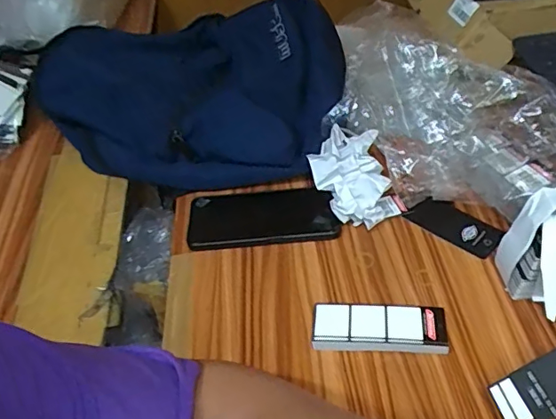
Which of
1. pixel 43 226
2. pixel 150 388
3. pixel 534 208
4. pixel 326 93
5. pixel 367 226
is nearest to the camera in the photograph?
pixel 150 388

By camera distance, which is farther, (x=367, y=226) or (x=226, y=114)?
(x=226, y=114)

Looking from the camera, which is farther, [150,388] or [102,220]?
[102,220]

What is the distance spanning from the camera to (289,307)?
507 mm

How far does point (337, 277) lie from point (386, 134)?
0.606 ft

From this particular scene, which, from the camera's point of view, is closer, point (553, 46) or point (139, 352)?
point (139, 352)

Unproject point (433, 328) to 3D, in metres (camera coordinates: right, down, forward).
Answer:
(0.144, 0.110, 0.461)

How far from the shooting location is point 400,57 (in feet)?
1.779

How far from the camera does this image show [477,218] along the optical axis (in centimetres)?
57.2

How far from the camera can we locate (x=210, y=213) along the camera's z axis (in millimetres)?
630

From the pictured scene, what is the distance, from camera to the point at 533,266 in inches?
17.96

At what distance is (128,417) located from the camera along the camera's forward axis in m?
0.292

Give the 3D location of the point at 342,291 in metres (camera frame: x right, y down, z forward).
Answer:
(0.067, 0.085, 0.528)

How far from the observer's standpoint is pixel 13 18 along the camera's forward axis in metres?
0.847

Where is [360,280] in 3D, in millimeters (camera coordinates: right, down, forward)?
(87, 75, 531)

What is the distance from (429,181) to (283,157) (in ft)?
0.600

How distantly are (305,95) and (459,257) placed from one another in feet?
0.957

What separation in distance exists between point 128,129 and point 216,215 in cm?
15.7

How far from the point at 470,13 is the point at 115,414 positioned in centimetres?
59.7

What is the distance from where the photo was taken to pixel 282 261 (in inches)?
21.78

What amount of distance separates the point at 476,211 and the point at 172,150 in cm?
36.5

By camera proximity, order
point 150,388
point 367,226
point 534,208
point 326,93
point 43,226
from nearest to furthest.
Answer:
point 150,388 < point 534,208 < point 367,226 < point 43,226 < point 326,93

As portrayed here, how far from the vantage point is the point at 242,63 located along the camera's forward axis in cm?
74.9
